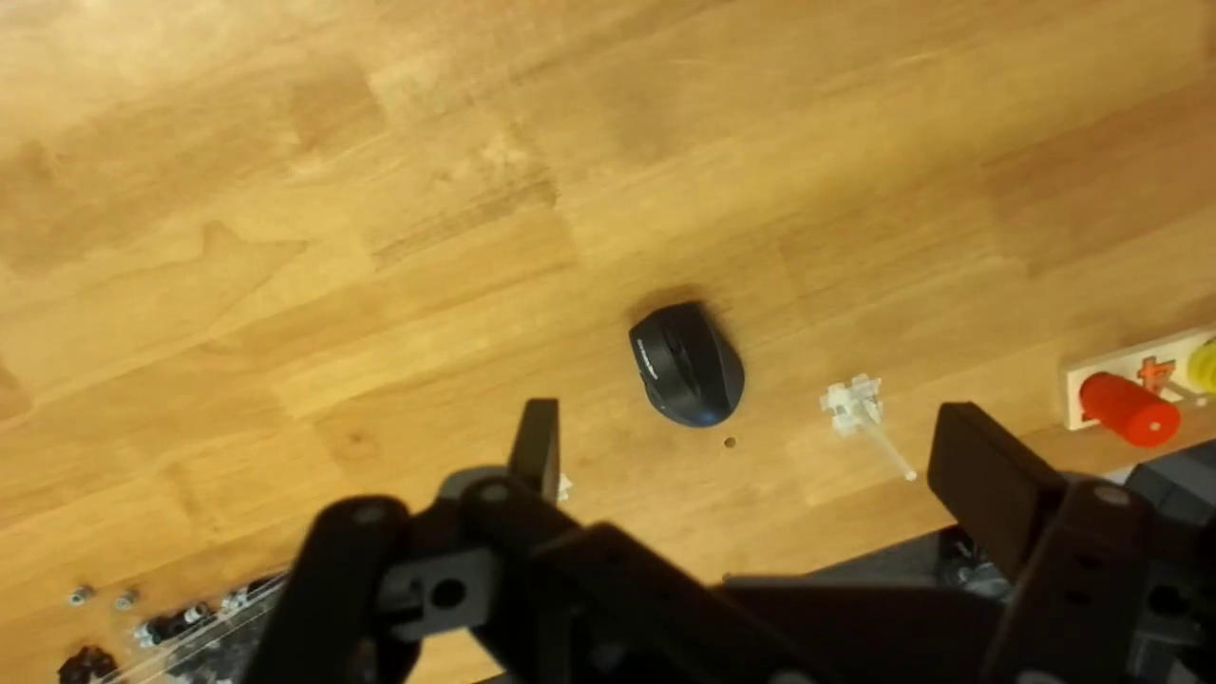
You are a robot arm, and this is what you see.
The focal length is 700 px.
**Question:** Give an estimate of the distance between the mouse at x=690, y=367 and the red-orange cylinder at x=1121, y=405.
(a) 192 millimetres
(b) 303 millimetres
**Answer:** b

